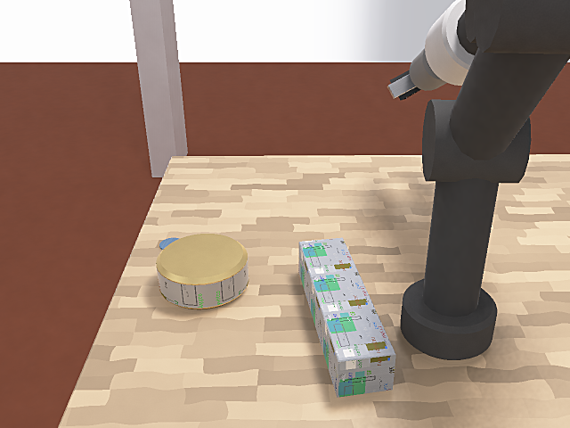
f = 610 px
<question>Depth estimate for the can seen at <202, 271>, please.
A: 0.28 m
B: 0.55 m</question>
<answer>B</answer>
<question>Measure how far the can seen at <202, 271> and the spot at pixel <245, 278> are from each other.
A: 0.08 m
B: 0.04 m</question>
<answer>B</answer>
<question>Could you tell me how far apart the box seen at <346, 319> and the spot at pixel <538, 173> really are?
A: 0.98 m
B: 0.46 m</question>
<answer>B</answer>
